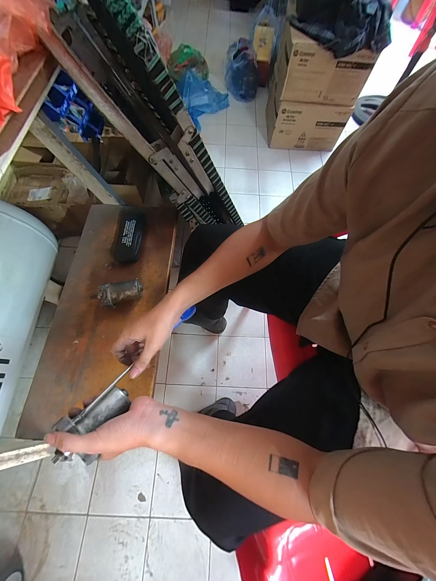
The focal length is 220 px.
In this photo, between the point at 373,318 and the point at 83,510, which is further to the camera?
the point at 83,510

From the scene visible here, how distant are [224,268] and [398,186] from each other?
25.6 cm

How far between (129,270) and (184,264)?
16.2 cm

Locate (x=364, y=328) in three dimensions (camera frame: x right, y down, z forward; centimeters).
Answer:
(23.7, 6.1, 35.6)

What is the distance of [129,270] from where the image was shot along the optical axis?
60.1cm

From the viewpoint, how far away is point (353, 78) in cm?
96.8

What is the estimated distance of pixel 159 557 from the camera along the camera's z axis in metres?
0.672

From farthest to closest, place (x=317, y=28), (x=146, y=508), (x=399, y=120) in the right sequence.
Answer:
1. (x=317, y=28)
2. (x=146, y=508)
3. (x=399, y=120)

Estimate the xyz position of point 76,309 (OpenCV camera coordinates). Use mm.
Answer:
(-354, 47, 554)

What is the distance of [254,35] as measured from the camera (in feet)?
4.198

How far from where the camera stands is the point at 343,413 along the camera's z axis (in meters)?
0.373

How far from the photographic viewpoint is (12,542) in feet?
2.202

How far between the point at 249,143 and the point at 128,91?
78.1cm

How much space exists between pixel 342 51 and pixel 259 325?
1135mm

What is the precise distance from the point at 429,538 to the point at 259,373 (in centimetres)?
72.0

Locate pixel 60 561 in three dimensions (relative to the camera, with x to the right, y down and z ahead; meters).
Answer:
(-0.467, 0.806, 0.656)

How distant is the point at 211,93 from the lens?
4.569ft

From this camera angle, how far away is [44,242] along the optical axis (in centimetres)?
72.7

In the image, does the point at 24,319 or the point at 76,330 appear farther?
the point at 24,319

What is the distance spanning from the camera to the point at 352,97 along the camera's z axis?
104.0 cm

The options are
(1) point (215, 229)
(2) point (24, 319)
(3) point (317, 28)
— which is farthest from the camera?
(3) point (317, 28)

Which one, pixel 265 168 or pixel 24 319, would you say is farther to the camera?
pixel 265 168

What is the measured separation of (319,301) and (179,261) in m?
0.751
